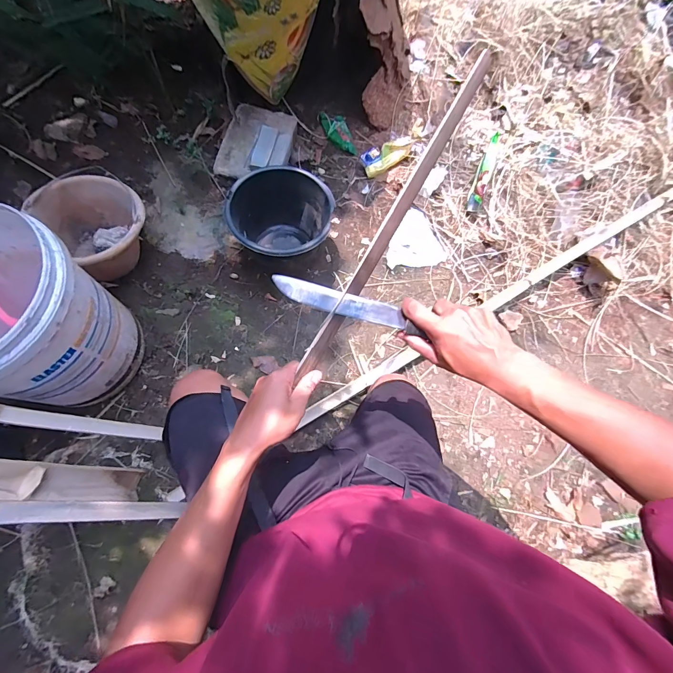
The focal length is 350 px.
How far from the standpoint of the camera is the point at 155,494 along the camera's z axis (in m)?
0.803

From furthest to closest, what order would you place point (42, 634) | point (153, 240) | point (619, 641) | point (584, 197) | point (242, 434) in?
point (584, 197) → point (153, 240) → point (42, 634) → point (242, 434) → point (619, 641)

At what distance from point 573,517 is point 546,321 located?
53.8 centimetres

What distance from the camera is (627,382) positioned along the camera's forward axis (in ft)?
3.357

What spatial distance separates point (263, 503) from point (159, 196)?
953 millimetres

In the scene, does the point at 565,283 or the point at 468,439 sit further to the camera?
the point at 565,283

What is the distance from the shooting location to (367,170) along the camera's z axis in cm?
119.6

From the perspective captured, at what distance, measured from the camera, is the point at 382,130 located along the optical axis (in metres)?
1.253

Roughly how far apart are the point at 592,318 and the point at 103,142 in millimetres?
1607

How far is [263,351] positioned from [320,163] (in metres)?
0.696

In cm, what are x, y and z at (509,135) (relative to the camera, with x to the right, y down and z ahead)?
(59.4, -69.1, 122.0)

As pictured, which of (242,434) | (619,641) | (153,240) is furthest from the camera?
(153,240)

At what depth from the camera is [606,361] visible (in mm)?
1055

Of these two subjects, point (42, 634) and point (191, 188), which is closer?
point (42, 634)

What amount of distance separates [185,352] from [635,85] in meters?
1.617

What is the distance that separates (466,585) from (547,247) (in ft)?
3.880

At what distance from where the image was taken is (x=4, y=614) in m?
0.691

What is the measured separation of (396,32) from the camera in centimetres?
107.7

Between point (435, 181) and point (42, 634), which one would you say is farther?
point (435, 181)

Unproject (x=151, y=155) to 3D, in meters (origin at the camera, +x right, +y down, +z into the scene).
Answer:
(-0.581, -0.569, 1.112)

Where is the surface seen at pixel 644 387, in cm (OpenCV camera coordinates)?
(87.9, 14.6, 101.2)

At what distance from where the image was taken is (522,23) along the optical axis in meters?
1.193

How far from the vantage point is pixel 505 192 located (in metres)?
1.187
